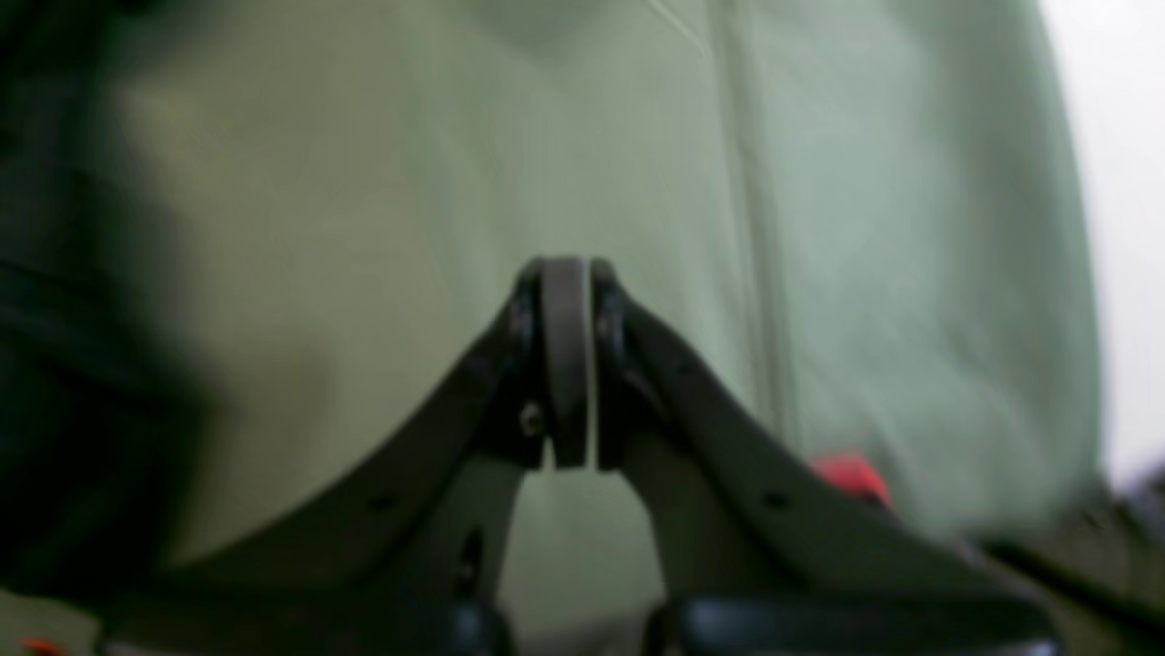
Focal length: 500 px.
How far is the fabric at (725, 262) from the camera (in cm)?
23.9
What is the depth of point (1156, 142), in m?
0.268
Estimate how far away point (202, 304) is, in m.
0.208
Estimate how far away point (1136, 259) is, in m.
0.265
